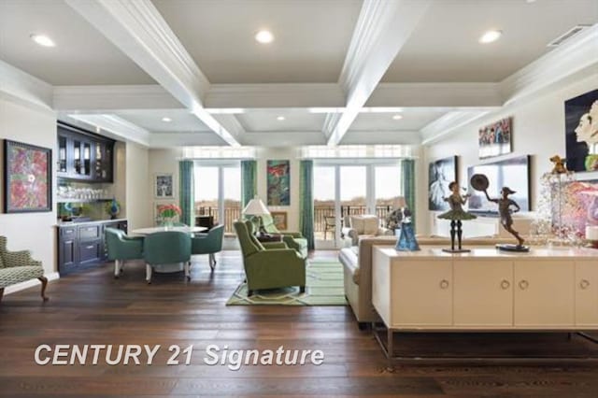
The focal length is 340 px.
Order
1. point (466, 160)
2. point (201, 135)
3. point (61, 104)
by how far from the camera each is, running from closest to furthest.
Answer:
point (61, 104) < point (466, 160) < point (201, 135)

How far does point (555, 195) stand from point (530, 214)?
111 cm

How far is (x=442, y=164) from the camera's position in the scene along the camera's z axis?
290 inches

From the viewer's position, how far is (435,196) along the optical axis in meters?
7.75

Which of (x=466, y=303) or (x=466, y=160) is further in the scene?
(x=466, y=160)

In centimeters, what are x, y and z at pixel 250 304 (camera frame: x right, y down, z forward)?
(-57, 124, 400)

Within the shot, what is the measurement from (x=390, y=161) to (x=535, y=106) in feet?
13.6

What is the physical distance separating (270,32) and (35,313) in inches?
154

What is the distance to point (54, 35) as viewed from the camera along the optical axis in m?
3.33

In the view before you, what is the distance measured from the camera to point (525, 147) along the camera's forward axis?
4746 mm

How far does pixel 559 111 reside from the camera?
4.12m

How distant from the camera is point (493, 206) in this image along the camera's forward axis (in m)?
5.37

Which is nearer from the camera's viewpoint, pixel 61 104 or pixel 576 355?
pixel 576 355

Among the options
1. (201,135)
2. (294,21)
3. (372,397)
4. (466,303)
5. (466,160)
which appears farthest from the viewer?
(201,135)

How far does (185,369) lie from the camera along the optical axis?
8.27ft

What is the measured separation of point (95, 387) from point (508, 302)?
2998 mm

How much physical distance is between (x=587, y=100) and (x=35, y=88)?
22.1ft

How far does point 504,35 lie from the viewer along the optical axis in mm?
3369

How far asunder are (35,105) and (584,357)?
6699 mm

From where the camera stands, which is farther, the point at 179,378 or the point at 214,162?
the point at 214,162

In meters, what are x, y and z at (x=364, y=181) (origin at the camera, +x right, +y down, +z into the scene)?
(1.68, -0.44, 8.67)

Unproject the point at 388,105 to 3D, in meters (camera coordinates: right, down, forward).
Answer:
(1.27, -1.34, 4.85)

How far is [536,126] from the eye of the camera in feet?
14.9
